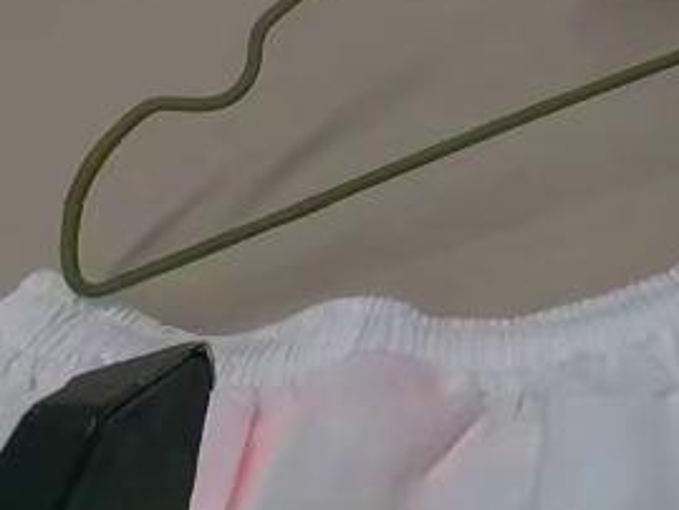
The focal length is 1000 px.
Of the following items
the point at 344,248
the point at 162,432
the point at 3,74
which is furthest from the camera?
the point at 3,74

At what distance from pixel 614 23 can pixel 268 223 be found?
6.02 inches

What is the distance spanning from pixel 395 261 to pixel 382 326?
0.04 m

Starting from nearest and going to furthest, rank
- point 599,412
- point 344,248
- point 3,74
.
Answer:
point 599,412
point 344,248
point 3,74

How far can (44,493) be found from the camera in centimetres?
7.1

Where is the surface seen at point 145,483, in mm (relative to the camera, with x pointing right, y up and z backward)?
(-16, -19, -85)

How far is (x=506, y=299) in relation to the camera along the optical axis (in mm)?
273

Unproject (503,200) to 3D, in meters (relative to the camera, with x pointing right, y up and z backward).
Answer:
(0.050, 0.016, -0.302)

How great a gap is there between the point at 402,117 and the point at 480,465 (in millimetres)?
163

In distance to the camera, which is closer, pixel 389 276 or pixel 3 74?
pixel 389 276

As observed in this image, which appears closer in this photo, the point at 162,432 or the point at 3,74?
the point at 162,432

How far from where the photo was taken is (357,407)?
0.24 metres

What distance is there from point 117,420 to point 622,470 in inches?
6.03

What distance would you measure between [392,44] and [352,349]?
0.566 ft

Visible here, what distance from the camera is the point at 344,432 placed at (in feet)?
0.75

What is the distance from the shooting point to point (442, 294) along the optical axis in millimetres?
280

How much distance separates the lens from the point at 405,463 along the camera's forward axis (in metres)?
0.22

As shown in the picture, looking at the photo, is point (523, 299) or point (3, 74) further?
point (3, 74)

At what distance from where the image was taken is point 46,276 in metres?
0.30

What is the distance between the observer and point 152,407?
0.09 m

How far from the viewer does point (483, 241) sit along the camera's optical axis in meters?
0.29

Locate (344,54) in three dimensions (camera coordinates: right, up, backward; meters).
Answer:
(0.003, 0.076, -0.388)

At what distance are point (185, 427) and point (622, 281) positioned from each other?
194 mm
